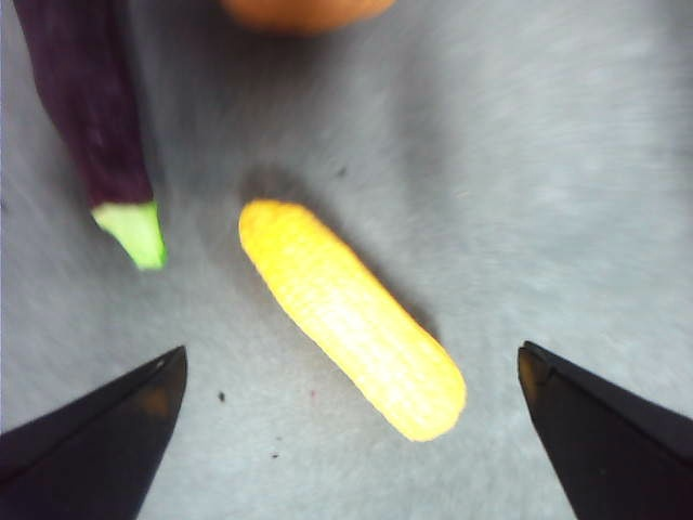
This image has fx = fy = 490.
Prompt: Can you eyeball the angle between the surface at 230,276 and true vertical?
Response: 90°.

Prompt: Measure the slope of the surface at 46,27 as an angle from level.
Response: 13°.

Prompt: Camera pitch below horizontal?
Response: 76°.

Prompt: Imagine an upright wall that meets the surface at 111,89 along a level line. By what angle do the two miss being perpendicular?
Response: 9°.

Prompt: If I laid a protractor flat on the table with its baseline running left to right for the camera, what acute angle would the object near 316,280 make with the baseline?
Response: 46°.

